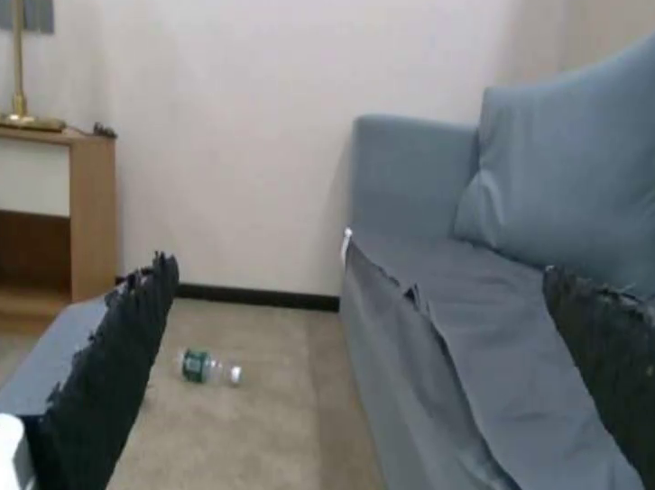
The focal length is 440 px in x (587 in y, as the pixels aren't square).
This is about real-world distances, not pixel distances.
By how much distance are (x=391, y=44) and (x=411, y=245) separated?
0.646 metres

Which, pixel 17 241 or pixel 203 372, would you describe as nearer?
pixel 203 372

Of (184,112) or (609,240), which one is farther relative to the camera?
(184,112)

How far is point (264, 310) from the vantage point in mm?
1663

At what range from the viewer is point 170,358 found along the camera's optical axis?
1.239 metres

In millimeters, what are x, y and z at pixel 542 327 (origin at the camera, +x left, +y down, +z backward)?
(-349, 101, -708)

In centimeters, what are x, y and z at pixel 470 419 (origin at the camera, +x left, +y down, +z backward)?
(-15.6, 14.3, -47.0)

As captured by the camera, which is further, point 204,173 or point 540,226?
point 204,173

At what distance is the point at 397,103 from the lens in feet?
5.429

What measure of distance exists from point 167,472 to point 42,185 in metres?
0.728

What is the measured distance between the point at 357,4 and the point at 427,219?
0.631 m

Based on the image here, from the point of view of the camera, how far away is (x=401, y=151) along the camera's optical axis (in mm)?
1520

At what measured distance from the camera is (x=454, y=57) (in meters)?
1.654

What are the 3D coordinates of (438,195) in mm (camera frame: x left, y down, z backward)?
(-383, -129, -1530)

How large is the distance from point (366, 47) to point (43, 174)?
3.561 ft

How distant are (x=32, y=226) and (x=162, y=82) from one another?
577mm

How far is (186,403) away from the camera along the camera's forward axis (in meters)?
1.057

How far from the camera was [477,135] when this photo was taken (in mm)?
1533

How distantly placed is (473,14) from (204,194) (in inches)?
43.55

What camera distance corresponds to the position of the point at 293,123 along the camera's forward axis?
64.12 inches

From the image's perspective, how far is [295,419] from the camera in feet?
3.499
